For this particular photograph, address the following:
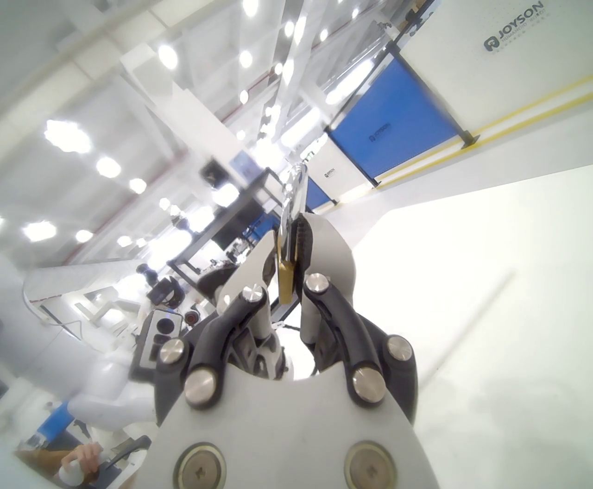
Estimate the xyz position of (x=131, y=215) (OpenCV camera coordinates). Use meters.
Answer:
(-3.685, -0.422, 4.962)

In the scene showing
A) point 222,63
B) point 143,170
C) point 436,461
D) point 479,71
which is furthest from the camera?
point 143,170

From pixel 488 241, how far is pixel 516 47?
1.95 metres

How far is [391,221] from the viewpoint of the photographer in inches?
25.11

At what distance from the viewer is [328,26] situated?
443.7cm

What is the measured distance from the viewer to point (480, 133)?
189.0 cm

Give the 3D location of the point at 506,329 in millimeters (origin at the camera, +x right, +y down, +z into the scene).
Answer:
(232, 104, 225)

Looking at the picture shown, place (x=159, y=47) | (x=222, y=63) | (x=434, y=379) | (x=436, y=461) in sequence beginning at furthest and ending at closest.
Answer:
(x=222, y=63) → (x=159, y=47) → (x=434, y=379) → (x=436, y=461)

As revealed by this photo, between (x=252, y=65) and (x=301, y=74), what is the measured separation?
1.21 meters

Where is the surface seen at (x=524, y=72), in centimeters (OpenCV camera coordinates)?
(158.8, -110.5, 135.2)

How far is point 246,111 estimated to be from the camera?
512.2 cm

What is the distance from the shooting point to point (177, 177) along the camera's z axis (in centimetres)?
523.3

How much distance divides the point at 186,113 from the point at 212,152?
608mm

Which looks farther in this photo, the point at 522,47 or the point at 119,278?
the point at 119,278

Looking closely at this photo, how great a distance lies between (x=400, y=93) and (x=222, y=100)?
11.905ft

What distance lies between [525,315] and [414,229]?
0.31 meters

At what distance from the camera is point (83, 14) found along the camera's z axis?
6.752 feet

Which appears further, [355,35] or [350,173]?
[355,35]

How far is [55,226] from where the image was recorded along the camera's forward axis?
3.77 m

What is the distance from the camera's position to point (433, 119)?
2107mm

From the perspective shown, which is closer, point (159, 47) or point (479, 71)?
point (479, 71)

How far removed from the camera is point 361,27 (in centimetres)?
486.4

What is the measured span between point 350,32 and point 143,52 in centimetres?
465.6
